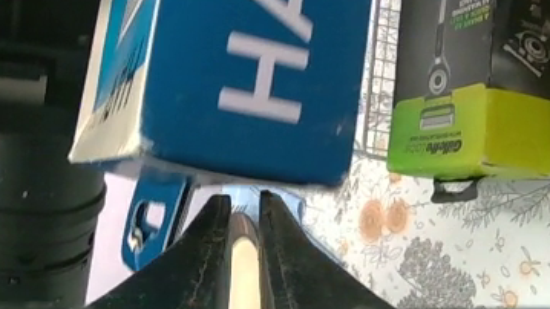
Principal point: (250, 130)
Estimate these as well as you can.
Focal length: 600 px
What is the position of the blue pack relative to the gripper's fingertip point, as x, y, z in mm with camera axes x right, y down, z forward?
[-2, -27, -64]
